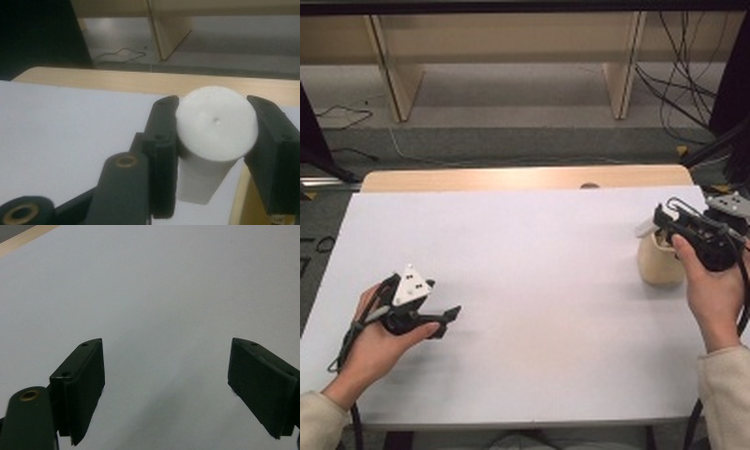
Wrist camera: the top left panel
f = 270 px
> Along the viewing direction, how far away is the beige cup located at (242, 210)?
Options: 0.15 metres | 0.04 metres | 0.08 metres
0.15 metres
> How far is the white cylindrical tube located at (215, 135) from where the picture was taken?
Options: 0.02 metres | 0.04 metres | 0.08 metres | 0.18 metres
0.08 metres
> What's the depth of the point at (205, 175) in this frame?
Options: 0.09 metres | 0.19 metres | 0.05 metres
0.09 metres
> Is the point at (186, 26) more than 1 metre from where the picture was taken?
Options: Yes | No
Yes
> What's the camera's distance to the point at (142, 105)?
Options: 0.85 metres | 1.61 metres | 0.45 metres | 0.24 metres
0.45 metres
> How far back from the lens is the point at (147, 26)?
Options: 1.80 metres | 2.54 metres | 1.27 metres
2.54 metres
